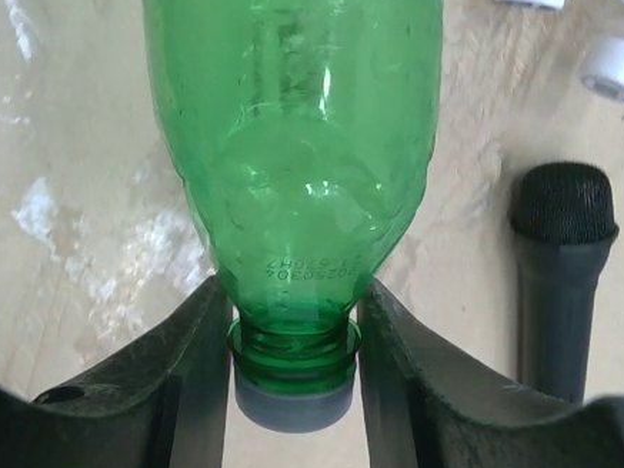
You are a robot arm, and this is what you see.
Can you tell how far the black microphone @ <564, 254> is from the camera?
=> 10.5 in
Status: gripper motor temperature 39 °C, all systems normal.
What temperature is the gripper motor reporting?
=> The gripper motor is reporting 39 °C.
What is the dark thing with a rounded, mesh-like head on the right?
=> It looks like a black microphone.
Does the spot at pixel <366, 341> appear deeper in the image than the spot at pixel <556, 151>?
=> nope
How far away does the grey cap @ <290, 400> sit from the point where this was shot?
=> 4.9 in
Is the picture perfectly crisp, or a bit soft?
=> A bit soft.
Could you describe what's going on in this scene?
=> A black gripper has its two fingers around the neck of a translucent green bottle with its cap pointing toward the bottom of the view. Beneath it is a pale, shiny surface with light reflecting off it. A black microphone lies to the right, and parts of some white objects show near the upper right edge.
